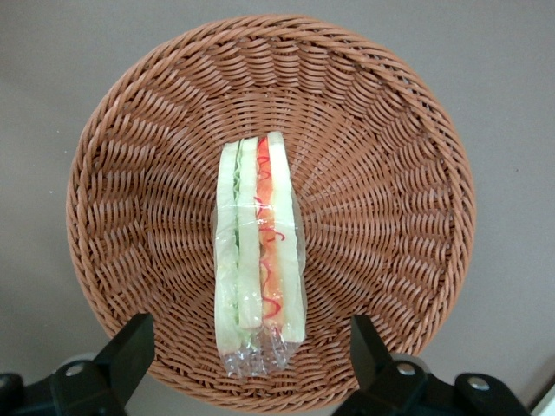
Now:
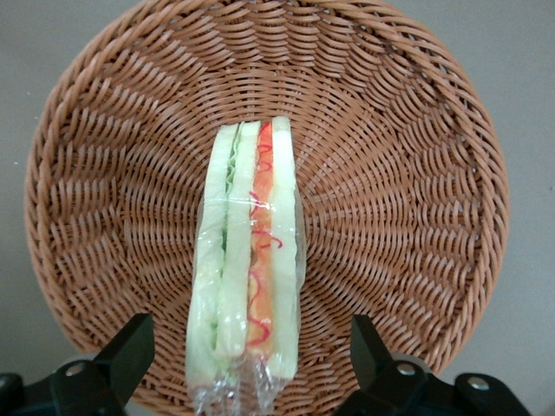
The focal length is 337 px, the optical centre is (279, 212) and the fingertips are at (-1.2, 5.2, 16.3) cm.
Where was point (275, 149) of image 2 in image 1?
[272, 159]
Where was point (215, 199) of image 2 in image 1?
[226, 206]
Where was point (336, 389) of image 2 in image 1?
[345, 363]
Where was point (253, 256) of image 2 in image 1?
[262, 249]
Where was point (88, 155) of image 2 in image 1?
[114, 179]
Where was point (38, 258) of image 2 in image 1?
[81, 270]
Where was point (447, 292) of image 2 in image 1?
[432, 268]
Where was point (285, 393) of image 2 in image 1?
[301, 370]
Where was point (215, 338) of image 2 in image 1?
[237, 315]
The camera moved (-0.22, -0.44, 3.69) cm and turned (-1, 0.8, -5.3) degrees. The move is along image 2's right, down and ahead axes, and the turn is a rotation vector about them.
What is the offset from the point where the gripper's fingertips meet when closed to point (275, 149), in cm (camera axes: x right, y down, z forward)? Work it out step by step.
Same point in image 1: (272, 159)
Lens distortion: small
With the camera's turn undone = (272, 159) rotated by (1, -0.8, 5.3) degrees = (272, 152)
Shift in x = 272 − 275 = -3 px, too small to triangulate
Depth by eye ≈ 19.4 cm
Right of the camera = (x − centre x) × depth ÷ focal length = (275 − 279) × 19.4 ÷ 337 = -0.2 cm
Down from the camera = (y − centre y) × depth ÷ focal length = (149 − 212) × 19.4 ÷ 337 = -3.6 cm
Offset = (right, down, depth) − fingertips = (-0.2, -3.6, 19.4) − (-1.2, 5.2, 16.3) = (1.0, -8.8, 3.1) cm
Would the fingertips close on that exact spot? no
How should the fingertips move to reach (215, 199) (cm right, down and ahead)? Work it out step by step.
Same point in image 1: (226, 206)
Lens distortion: small
With the camera's turn undone = (226, 206) rotated by (1, -0.8, 5.3) degrees = (222, 195)
Shift in x = 222 − 215 = 7 px, too small to triangulate
Depth by eye ≈ 17.9 cm
Right of the camera = (x − centre x) × depth ÷ focal length = (215 − 279) × 17.9 ÷ 337 = -3.4 cm
Down from the camera = (y − centre y) × depth ÷ focal length = (199 − 212) × 17.9 ÷ 337 = -0.7 cm
Offset = (right, down, depth) − fingertips = (-3.4, -0.7, 17.9) − (-1.2, 5.2, 16.3) = (-2.2, -5.9, 1.6) cm
Would the fingertips close on that exact spot? no
